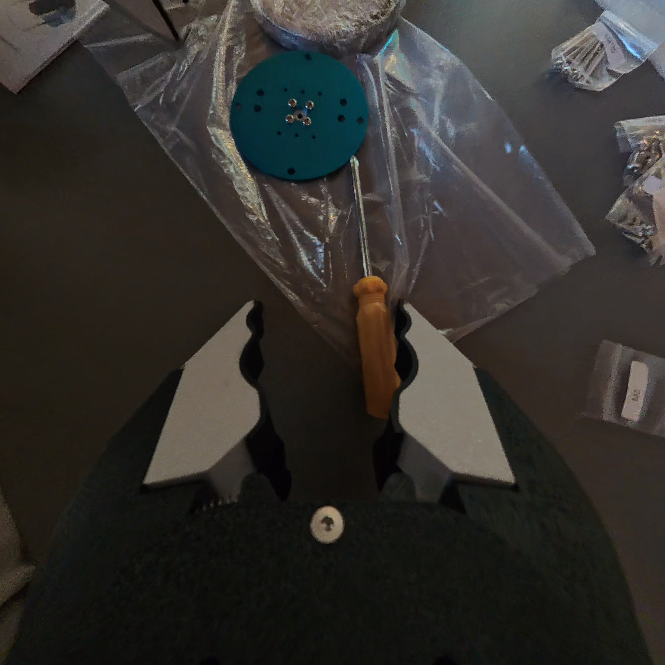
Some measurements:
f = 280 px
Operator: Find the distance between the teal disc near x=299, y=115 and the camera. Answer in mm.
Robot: It's about 163mm away.
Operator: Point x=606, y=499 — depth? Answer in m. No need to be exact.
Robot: About 0.14m from the camera.
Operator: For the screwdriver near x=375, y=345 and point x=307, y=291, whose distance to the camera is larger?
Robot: point x=307, y=291
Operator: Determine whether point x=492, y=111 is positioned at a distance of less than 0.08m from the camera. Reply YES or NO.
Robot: NO
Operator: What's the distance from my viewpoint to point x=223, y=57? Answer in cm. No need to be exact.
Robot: 17cm, roughly.
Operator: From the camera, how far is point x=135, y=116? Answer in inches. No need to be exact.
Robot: About 7in from the camera.
